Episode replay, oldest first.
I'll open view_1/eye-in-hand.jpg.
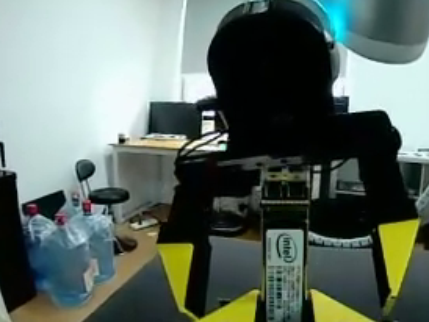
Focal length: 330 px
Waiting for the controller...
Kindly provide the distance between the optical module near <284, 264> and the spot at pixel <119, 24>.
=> Around 3.06m.
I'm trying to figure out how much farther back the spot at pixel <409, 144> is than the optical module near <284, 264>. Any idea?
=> Around 2.41m.
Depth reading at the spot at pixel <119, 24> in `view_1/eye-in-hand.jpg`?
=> Around 2.73m.
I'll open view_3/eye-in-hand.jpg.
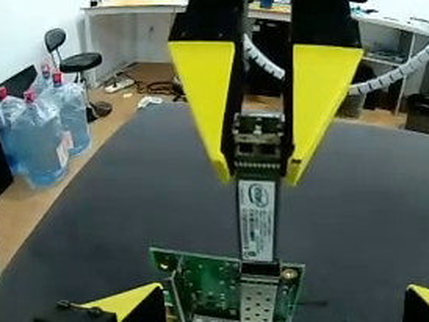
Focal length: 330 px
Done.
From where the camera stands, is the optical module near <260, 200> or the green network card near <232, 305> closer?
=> The optical module.
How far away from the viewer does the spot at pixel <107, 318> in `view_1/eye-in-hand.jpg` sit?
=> Around 0.39m.
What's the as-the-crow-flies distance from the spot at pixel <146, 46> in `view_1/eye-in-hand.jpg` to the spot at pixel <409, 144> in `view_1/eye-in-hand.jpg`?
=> Around 2.68m.
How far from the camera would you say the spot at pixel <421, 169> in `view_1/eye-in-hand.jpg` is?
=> Around 2.24m.
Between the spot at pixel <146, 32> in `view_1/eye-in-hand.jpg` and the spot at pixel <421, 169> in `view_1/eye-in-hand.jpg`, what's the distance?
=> Around 2.86m.
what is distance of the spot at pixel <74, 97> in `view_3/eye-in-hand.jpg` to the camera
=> Around 1.73m.
